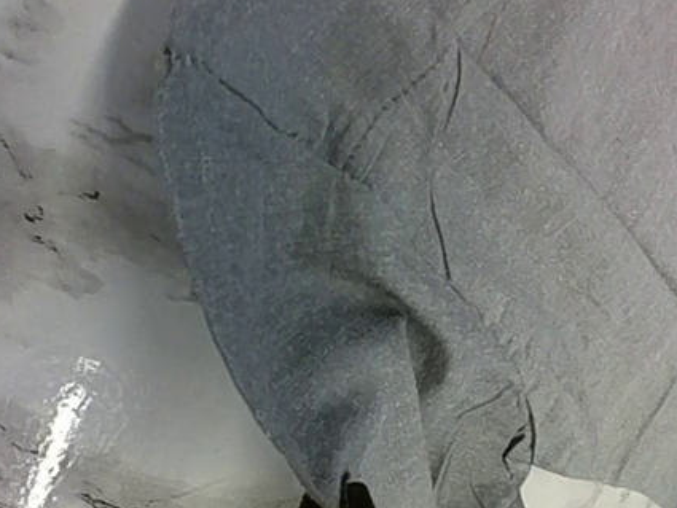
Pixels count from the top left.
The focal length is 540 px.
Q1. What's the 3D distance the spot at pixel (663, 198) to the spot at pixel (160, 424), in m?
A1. 0.198 metres

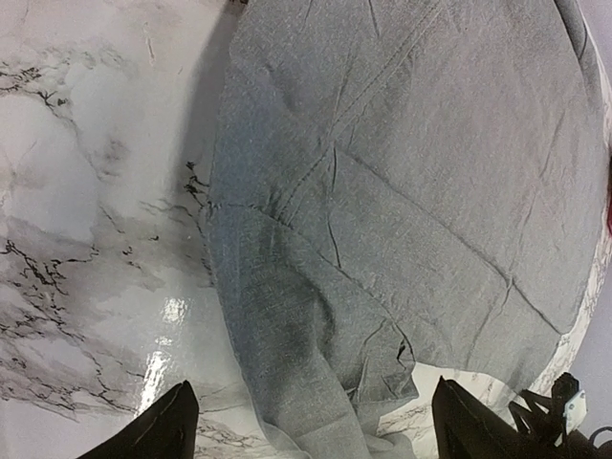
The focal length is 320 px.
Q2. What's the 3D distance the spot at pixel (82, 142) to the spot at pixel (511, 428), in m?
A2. 0.173 metres

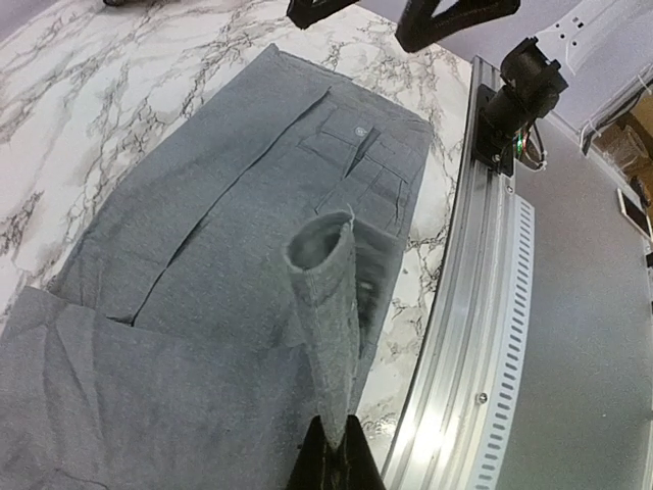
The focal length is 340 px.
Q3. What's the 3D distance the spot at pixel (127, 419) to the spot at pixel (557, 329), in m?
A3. 0.449 metres

